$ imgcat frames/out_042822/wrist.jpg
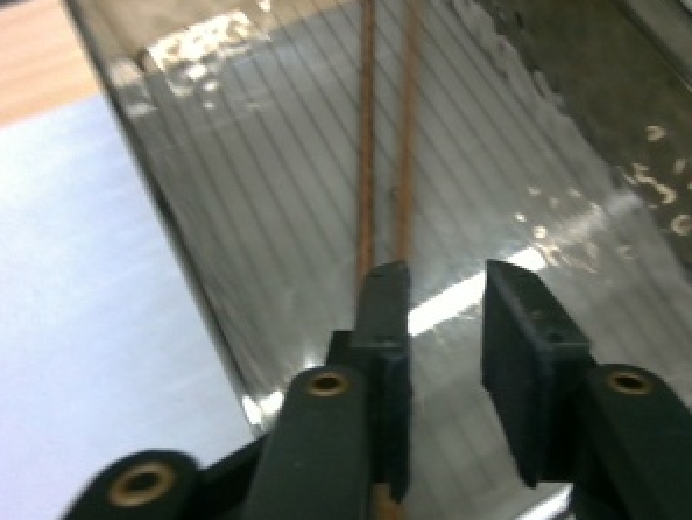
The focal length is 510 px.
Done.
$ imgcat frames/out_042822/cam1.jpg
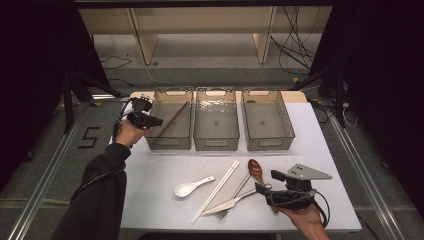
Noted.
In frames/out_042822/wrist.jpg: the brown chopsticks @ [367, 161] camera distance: 219 mm.
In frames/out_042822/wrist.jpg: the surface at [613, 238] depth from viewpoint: 200 mm.
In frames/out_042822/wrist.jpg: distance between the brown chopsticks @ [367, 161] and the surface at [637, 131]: 107 mm.
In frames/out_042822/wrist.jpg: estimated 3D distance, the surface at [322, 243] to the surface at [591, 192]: 116 mm.
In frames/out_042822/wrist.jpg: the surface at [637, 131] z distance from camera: 174 mm.
